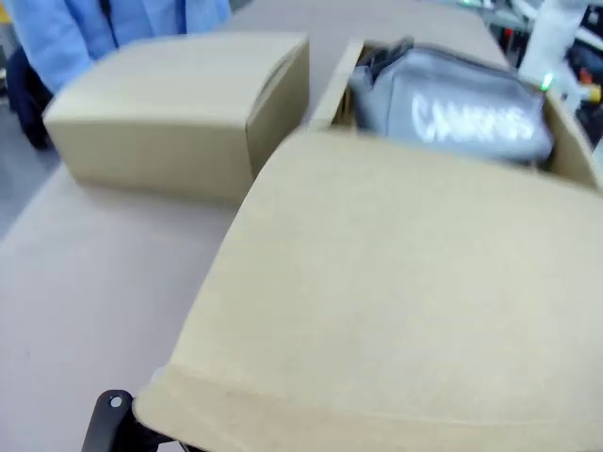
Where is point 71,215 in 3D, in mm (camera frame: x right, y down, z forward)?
(-239, -16, 298)

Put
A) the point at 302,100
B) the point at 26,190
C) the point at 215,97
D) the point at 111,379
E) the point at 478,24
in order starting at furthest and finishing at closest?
the point at 26,190
the point at 478,24
the point at 302,100
the point at 215,97
the point at 111,379

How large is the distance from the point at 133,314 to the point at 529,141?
38.0cm

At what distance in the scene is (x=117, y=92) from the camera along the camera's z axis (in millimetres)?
266

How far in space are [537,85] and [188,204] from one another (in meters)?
0.390

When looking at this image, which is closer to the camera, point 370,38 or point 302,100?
point 302,100

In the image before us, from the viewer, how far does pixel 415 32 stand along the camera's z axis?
0.573 m

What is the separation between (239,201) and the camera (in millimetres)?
293

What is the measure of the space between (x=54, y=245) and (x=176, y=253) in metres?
0.142

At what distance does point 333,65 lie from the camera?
1.534ft

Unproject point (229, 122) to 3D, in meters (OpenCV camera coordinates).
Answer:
(-0.050, -0.076, 0.228)

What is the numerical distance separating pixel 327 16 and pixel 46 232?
0.652 metres

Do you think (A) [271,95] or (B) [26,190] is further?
(B) [26,190]

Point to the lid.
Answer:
[396, 301]

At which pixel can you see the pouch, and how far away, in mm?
[462,113], 264 mm

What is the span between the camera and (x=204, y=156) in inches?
10.13

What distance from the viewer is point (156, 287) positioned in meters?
0.250

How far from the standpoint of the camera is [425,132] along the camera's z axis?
24.8 cm

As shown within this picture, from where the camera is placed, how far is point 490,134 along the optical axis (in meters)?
0.264
